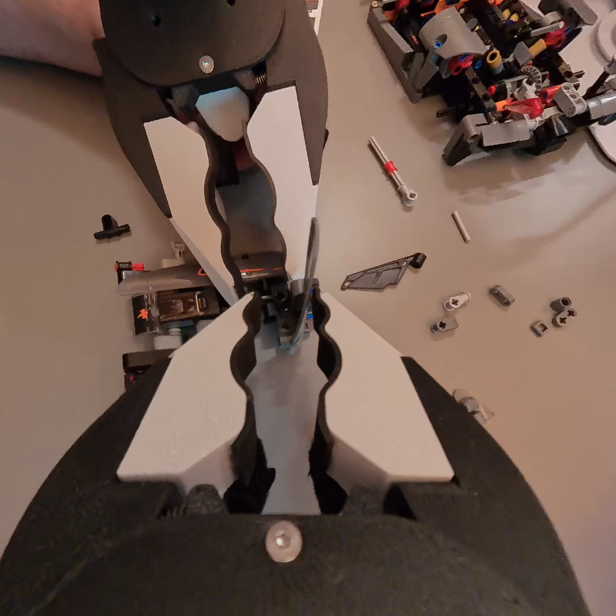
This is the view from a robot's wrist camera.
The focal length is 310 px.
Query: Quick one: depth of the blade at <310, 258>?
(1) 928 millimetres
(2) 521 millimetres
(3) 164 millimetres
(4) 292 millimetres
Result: (3) 164 millimetres
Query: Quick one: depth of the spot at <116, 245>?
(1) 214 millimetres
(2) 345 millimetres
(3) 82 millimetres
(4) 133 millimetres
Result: (1) 214 millimetres
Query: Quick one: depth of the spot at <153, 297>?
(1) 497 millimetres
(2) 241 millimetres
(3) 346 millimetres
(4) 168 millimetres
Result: (4) 168 millimetres
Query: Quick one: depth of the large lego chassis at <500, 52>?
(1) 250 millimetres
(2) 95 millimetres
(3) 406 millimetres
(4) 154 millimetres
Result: (1) 250 millimetres
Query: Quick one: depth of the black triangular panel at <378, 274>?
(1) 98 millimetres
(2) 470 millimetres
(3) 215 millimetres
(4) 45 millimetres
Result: (3) 215 millimetres
